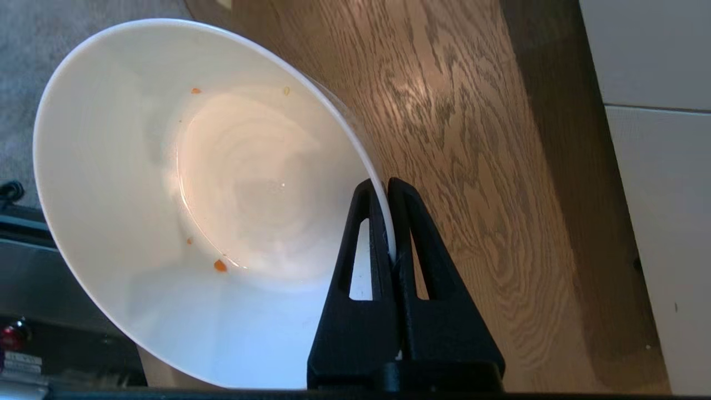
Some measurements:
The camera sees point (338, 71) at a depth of 550mm.
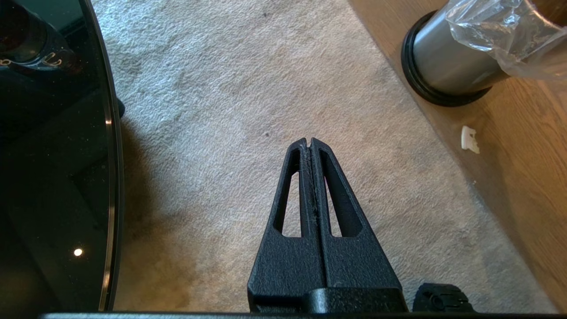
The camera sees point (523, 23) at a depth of 364mm.
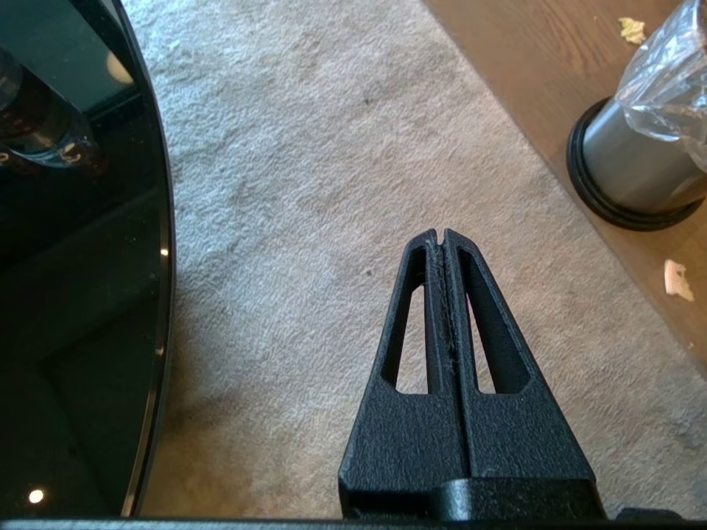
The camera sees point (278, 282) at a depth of 716mm.
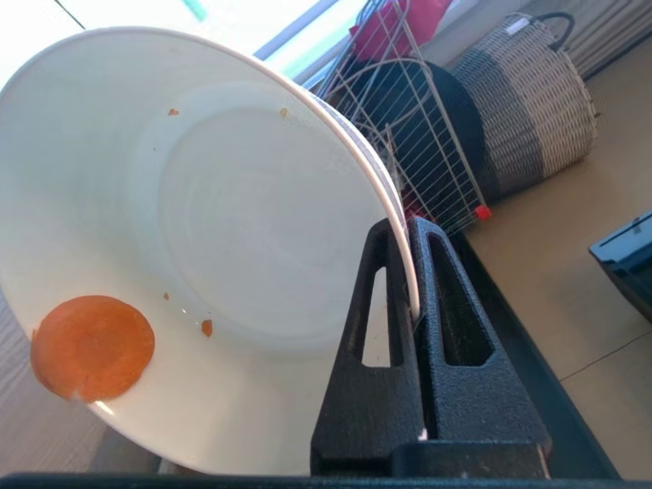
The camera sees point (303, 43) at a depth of 1335mm.
